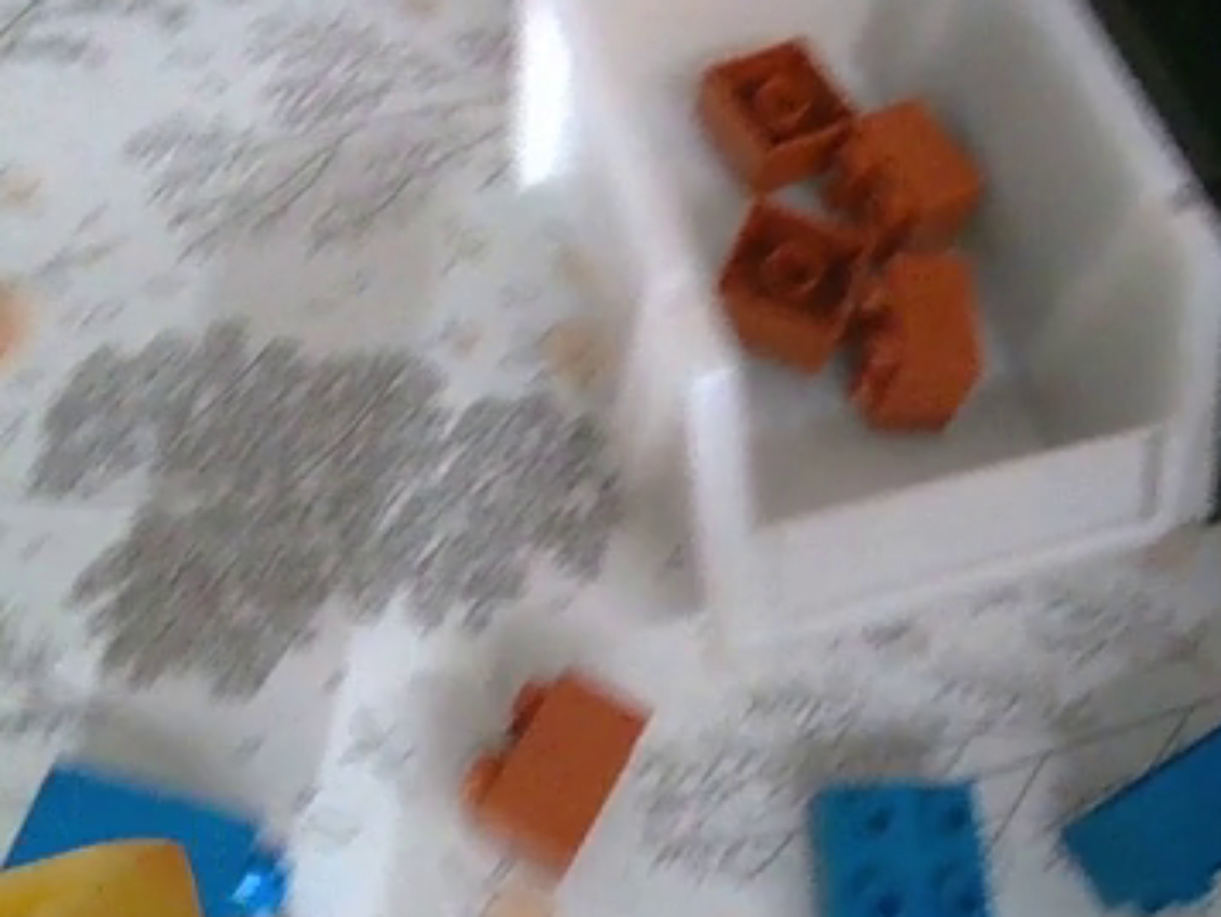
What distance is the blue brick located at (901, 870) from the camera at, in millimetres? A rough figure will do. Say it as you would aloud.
two hundred sixty-two millimetres
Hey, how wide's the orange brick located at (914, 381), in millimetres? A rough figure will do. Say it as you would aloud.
twenty-seven millimetres
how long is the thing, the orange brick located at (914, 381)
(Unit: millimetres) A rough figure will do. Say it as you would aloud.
forty-two millimetres
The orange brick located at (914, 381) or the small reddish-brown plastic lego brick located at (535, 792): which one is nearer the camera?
the small reddish-brown plastic lego brick
